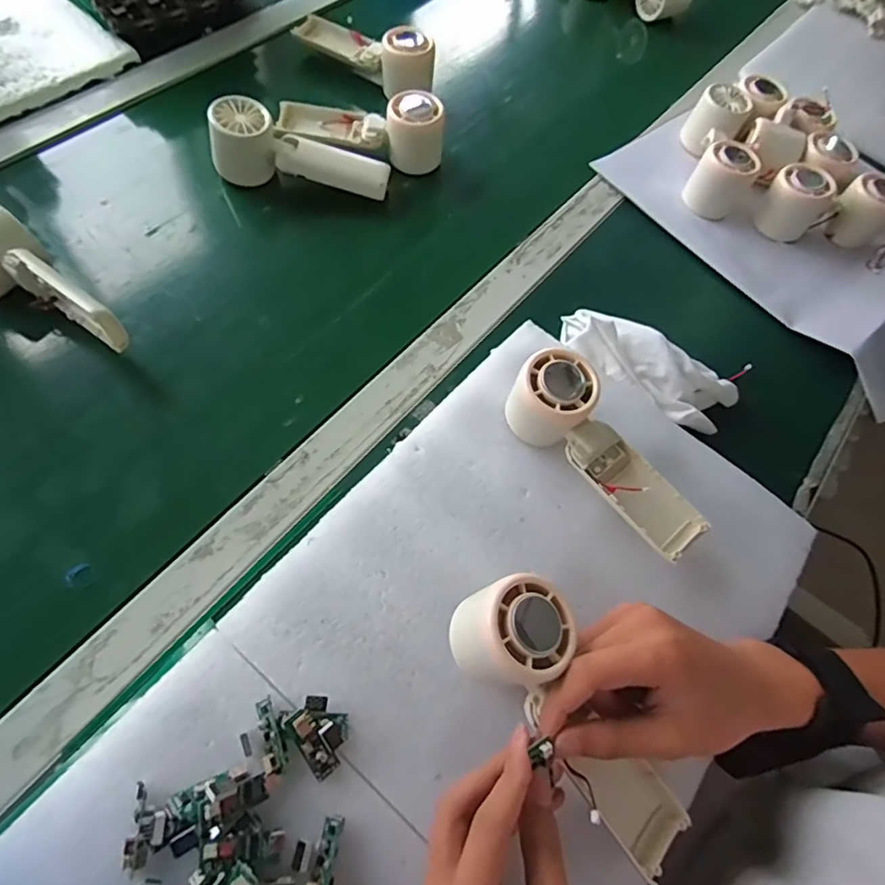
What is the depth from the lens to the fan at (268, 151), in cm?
51.1
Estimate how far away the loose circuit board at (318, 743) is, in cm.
28.9
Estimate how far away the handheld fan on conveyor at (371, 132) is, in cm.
53.4
